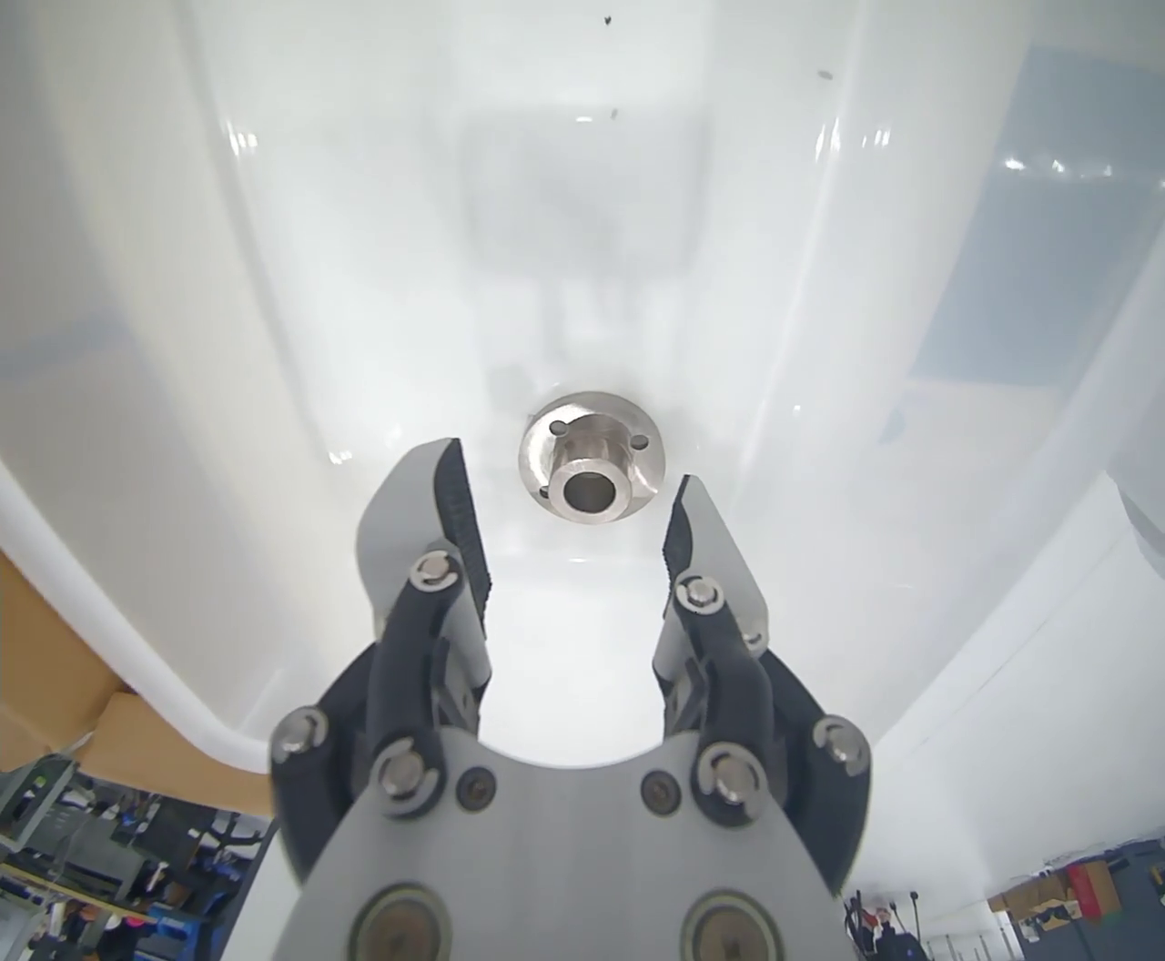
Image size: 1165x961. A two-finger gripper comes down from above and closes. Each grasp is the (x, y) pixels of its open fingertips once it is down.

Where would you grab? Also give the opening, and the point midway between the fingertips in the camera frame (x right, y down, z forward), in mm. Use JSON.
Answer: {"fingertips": [[578, 344], [595, 533]], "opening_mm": 83, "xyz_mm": [8, -13, 166]}

